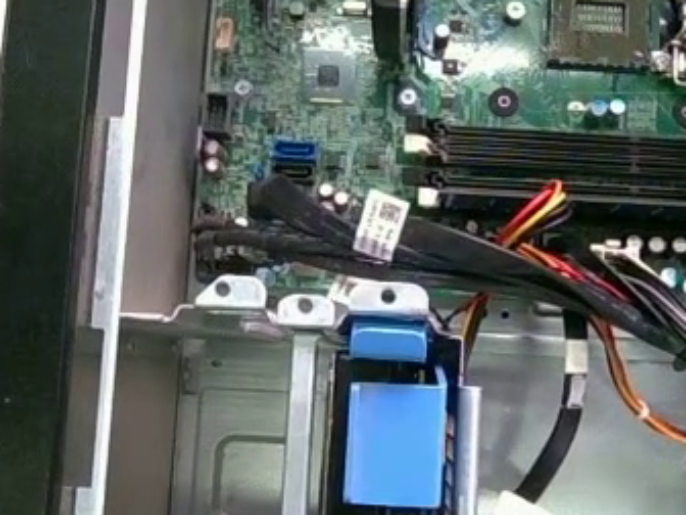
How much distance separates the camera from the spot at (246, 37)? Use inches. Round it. 13 in
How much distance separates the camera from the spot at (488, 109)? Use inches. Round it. 13 in
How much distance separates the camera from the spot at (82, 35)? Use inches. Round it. 7 in
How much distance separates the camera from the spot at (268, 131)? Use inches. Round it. 13 in
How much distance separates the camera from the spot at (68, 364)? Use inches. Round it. 6 in
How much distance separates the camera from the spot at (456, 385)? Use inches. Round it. 7 in
